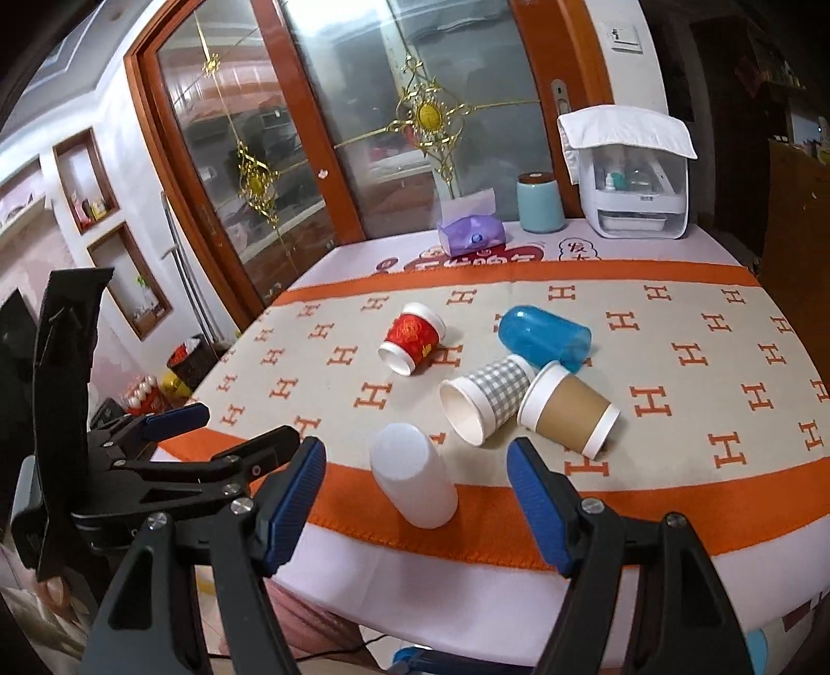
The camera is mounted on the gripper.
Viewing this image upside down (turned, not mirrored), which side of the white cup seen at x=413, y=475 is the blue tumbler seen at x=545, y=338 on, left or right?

left

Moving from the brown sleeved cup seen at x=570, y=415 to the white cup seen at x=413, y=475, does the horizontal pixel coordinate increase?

no

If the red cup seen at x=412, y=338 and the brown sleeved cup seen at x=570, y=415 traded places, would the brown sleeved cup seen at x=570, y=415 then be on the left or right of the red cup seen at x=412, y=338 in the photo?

left

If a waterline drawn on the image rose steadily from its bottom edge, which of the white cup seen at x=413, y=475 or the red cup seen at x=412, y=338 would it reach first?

the white cup

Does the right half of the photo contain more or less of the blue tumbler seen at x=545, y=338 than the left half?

more

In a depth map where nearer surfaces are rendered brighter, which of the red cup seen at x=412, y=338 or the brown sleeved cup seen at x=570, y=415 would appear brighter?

the brown sleeved cup

